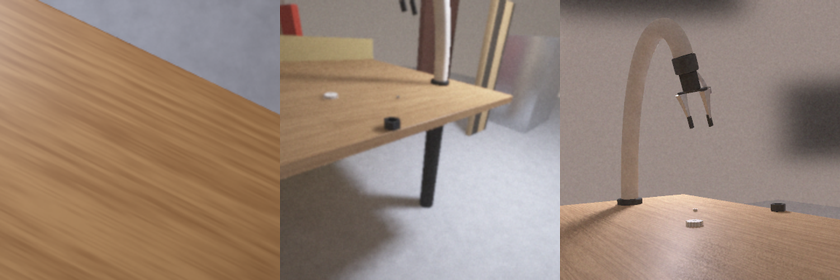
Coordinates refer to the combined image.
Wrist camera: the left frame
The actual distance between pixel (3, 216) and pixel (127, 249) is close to one hundred two millimetres.
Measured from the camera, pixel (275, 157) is three hundred sixty-six millimetres away.
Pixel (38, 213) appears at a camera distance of three hundred fifty-five millimetres.
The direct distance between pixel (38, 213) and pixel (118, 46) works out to one hundred fifty-six millimetres.
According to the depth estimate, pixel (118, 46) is three hundred eighty-seven millimetres from the camera.
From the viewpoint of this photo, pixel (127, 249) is three hundred forty-nine millimetres away.
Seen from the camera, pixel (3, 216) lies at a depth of three hundred fifty-five millimetres.
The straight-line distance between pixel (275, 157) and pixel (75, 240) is one hundred seventy-seven millimetres.
